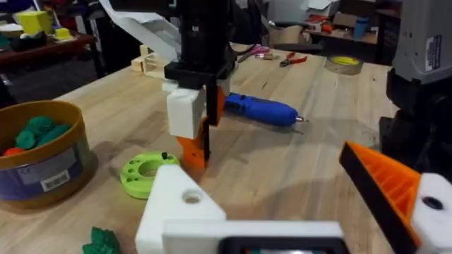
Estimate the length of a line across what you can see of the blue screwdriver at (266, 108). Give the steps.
Actual size ≈ 4.6 cm
Edges: (263, 122), (269, 100)
Size in the image = √((269 - 263)² + (122 - 100)²) = 23 px
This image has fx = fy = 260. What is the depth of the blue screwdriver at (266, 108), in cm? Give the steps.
Depth = focal length · actual size / size in the image = 260 · 4.6 / 23 = 52.0 cm
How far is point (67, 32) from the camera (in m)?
1.42
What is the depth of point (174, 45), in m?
0.33
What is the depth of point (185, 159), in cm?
43.3
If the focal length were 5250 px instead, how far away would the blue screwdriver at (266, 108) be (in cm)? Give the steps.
Depth = focal length · actual size / size in the image = 5250 · 4.6 / 23 = 1050.0 cm
